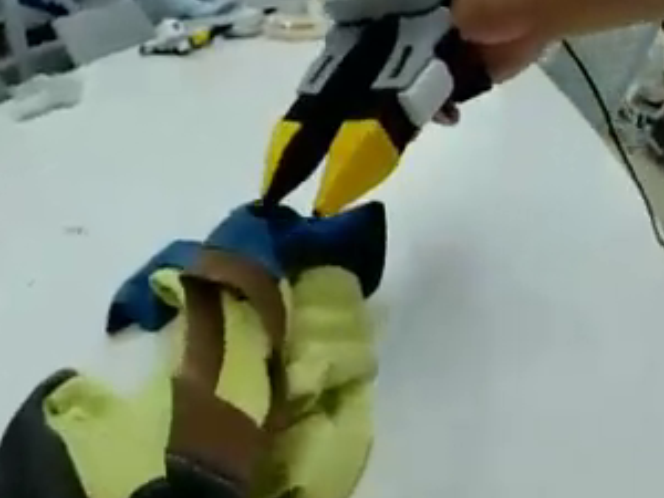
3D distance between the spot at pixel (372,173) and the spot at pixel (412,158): 0.329 metres.
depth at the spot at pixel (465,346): 0.291 metres.
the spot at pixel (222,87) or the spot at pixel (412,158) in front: The spot at pixel (412,158).
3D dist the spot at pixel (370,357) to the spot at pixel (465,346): 0.072 metres.
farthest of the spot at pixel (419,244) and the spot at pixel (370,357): The spot at pixel (419,244).
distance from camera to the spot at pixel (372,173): 0.222 metres.
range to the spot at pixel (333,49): 0.266 metres.
